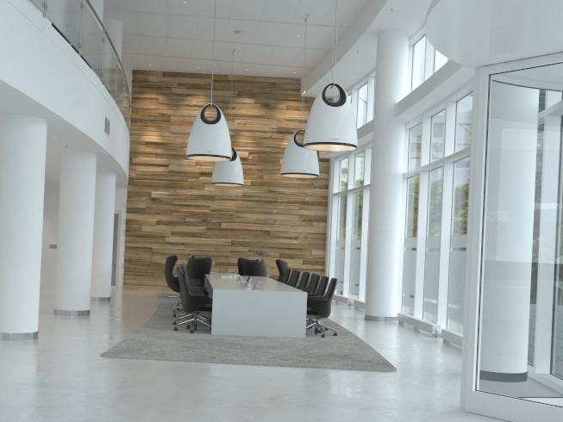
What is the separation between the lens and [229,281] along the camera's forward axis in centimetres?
1510

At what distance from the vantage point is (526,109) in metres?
6.73

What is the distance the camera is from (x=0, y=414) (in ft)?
19.1

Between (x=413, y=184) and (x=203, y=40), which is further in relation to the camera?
(x=203, y=40)

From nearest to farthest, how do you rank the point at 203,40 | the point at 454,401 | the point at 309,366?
the point at 454,401 → the point at 309,366 → the point at 203,40

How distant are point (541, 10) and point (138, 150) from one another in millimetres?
18781

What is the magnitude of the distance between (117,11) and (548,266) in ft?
44.6

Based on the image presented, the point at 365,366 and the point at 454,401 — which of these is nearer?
the point at 454,401

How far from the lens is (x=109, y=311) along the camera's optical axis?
15354 millimetres

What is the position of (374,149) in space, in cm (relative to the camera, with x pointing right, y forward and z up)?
(197, 1644, 130)

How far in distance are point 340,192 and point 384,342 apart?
10616mm

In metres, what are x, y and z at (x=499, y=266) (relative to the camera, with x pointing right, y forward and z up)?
(1.91, 6.80, -0.49)

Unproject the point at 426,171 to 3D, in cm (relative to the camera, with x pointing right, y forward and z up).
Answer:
(290, 1555, 78)

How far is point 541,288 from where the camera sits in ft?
21.3

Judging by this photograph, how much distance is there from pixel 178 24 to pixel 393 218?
706 cm

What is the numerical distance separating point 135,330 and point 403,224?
7.22 m

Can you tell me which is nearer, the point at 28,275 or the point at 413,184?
the point at 28,275

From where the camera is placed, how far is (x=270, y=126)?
23559 millimetres

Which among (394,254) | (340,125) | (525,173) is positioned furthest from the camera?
(394,254)

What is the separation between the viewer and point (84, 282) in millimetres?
14175

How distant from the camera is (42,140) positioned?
1056 centimetres

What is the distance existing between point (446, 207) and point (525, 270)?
7.39 m

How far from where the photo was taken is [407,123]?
54.9 feet
